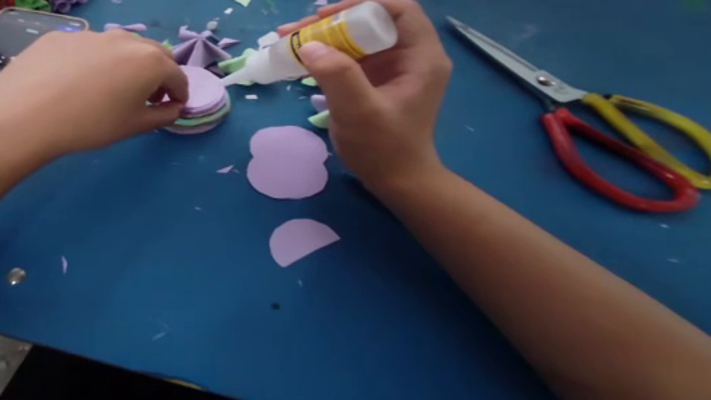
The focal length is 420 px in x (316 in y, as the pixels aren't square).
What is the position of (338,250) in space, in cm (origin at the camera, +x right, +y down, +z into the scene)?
(-1.1, 4.0, 28.4)

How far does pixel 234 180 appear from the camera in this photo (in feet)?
0.896

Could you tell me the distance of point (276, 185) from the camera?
282 millimetres

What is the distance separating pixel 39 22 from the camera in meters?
0.238

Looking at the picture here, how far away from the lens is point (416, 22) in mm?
209

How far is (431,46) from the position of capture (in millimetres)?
215

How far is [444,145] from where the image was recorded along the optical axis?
0.350 metres

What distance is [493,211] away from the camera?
9.84 inches

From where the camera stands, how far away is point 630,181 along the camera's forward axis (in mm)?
387

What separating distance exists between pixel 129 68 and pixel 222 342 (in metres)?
0.192

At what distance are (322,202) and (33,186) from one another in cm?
18.6

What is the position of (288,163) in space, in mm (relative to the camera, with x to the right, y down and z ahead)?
(-40, -30, 289)

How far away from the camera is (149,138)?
10.10 inches

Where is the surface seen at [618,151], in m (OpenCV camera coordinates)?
(0.166, -0.050, 0.391)

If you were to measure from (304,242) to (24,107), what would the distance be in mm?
190
